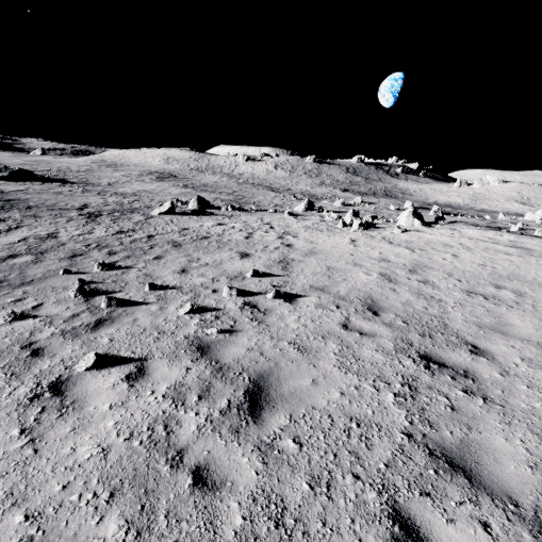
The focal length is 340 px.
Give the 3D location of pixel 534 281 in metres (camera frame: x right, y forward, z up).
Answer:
(7.55, 9.49, -0.30)

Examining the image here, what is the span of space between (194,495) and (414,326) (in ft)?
17.4

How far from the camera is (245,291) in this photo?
9085mm

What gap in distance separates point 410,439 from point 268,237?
13.6 m

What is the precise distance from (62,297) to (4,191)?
3369cm

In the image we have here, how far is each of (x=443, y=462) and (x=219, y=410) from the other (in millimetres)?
2719

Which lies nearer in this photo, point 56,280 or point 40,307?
point 40,307

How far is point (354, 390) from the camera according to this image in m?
4.96

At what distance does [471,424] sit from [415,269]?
720cm

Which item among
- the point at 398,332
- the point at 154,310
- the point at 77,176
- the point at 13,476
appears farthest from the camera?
the point at 77,176

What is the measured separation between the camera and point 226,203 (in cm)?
3816

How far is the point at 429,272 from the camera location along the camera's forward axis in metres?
10.6

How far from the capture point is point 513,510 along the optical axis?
3.20 m

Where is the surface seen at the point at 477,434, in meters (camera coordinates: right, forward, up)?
(2.54, 4.11, -2.01)

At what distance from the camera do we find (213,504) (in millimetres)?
3280

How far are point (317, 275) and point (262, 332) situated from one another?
167 inches

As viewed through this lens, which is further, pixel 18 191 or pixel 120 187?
pixel 120 187

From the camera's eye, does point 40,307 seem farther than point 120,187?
No

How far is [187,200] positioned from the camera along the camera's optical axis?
3841cm

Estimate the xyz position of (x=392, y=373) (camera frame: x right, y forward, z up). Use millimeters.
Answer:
(1940, 5371, -1626)

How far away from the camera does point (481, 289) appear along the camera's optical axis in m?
9.03

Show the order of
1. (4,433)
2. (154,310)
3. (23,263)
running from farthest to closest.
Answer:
1. (23,263)
2. (154,310)
3. (4,433)

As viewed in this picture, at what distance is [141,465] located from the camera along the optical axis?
3695 millimetres
